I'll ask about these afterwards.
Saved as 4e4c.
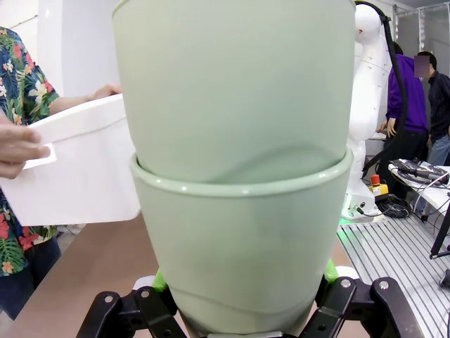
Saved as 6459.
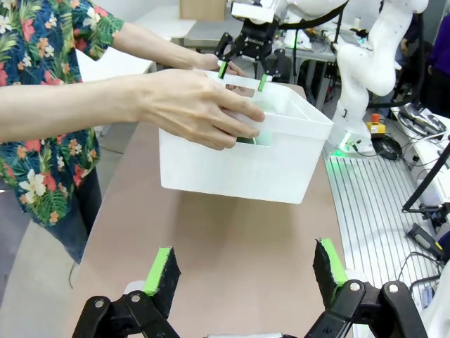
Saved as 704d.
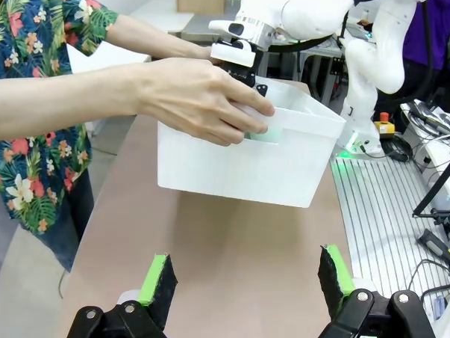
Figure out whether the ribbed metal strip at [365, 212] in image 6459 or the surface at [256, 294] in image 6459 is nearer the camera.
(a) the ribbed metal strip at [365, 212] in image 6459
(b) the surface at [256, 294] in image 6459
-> b
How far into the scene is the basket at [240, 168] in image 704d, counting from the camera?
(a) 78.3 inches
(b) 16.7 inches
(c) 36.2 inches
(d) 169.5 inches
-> b
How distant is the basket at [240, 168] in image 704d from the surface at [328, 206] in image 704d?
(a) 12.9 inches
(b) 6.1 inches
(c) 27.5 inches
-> a
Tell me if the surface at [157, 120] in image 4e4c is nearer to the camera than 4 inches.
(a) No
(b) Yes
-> b
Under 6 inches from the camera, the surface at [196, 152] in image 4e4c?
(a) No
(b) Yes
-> b
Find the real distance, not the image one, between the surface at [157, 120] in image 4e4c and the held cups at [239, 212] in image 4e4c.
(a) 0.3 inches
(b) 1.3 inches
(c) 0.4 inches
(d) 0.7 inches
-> b
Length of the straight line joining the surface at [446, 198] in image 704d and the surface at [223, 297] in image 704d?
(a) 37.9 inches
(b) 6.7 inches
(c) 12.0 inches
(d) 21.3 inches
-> a
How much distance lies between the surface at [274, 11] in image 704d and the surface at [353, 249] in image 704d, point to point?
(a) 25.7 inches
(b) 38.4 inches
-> a
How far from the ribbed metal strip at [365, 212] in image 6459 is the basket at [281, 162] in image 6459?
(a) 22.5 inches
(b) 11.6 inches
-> a
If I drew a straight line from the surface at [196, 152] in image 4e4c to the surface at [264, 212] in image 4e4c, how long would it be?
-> 0.9 inches
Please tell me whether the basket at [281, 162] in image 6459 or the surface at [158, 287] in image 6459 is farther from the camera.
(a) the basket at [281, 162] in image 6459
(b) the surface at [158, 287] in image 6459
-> a
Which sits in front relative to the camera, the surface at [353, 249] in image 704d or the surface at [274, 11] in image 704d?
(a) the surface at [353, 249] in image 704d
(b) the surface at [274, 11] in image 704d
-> b
